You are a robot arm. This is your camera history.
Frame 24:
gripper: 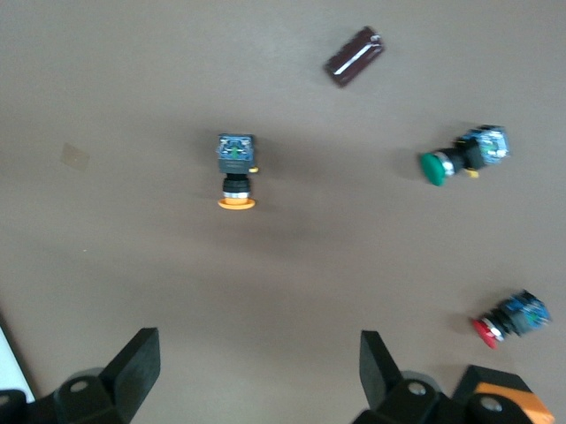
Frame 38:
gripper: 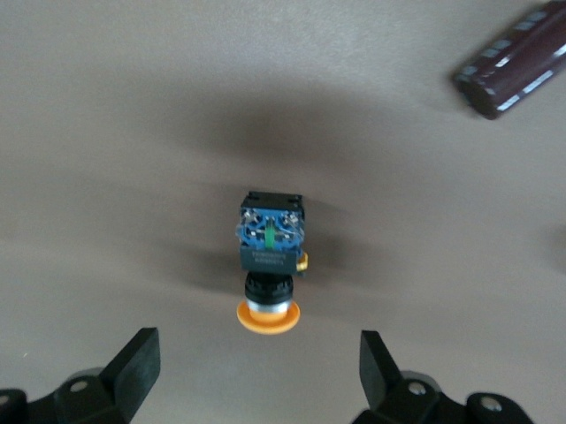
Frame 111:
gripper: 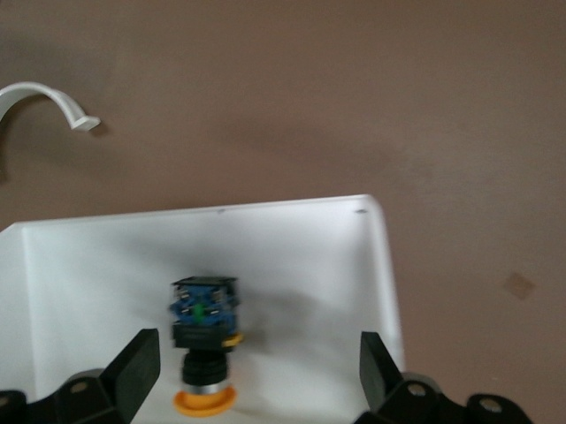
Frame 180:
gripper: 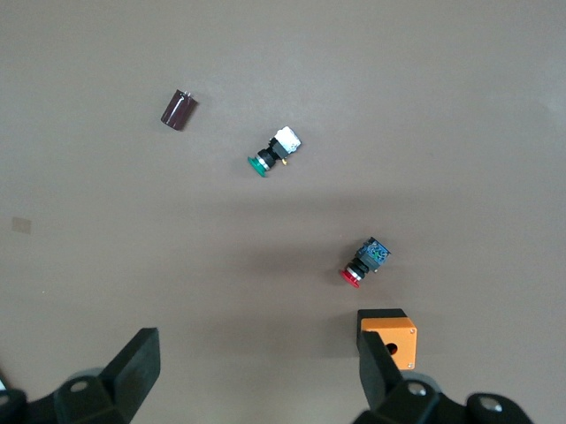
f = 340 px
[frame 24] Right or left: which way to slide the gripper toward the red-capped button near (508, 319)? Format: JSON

{"result": "right"}

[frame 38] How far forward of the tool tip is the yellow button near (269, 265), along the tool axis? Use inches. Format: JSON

{"result_in": 1.2}

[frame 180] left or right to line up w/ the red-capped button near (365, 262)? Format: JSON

{"result": "right"}

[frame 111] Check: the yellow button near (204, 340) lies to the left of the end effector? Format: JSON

{"result": true}

